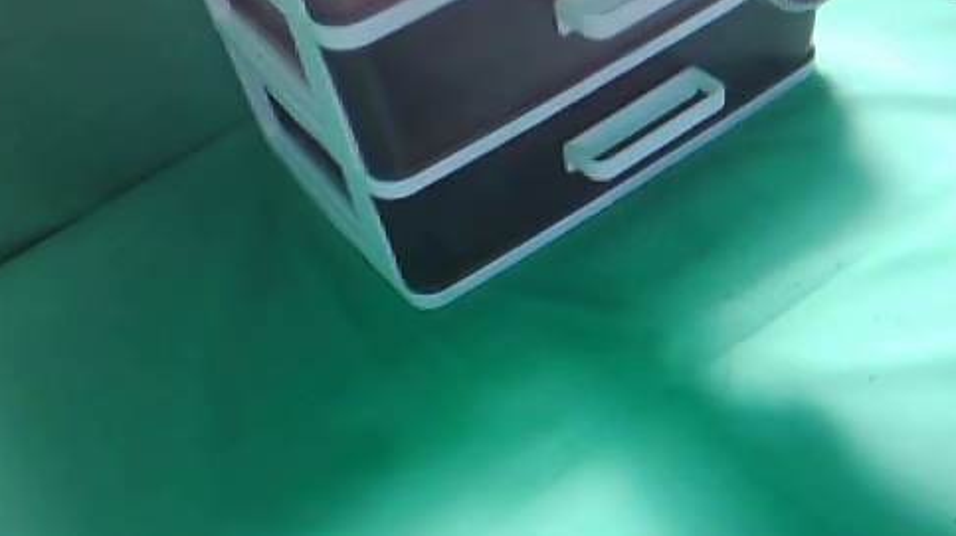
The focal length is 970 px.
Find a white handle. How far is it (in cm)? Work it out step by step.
Position in the image: (592, 155)
Opposite edges: (573, 171), (717, 81)
Size in the image = √((717 - 573)² + (171 - 81)²) = 170 px
Physical size ≈ 10.8 cm
Depth = focal length · physical size / size in the image = 970 · 10.8 / 170 = 61.6 cm
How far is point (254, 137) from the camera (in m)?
0.716
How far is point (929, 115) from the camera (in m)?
0.635
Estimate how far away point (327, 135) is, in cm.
52.6
